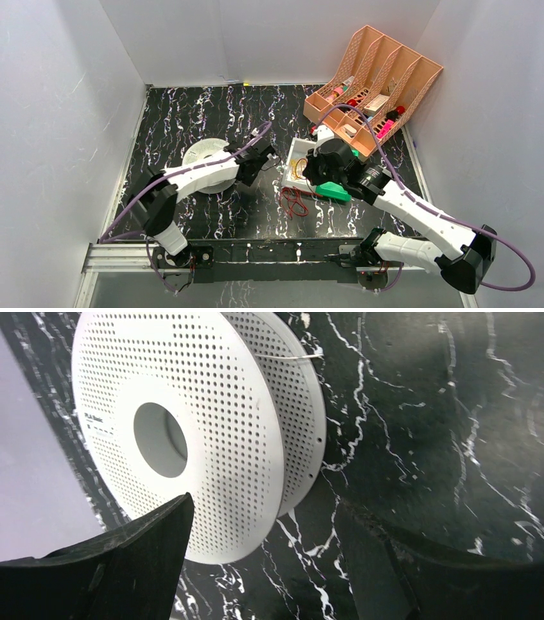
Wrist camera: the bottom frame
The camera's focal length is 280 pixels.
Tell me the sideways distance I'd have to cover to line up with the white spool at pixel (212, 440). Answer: 3.0 centimeters to the left
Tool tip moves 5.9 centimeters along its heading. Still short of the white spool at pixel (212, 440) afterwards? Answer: No
